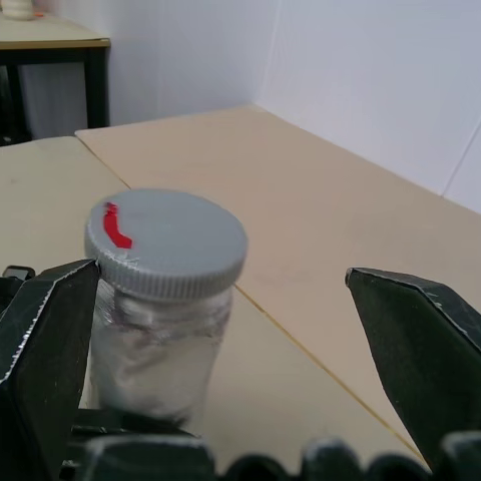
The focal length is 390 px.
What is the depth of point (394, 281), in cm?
8.1
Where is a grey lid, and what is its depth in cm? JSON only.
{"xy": [186, 255], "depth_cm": 10.0}
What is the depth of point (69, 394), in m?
0.07
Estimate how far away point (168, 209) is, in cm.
11.9
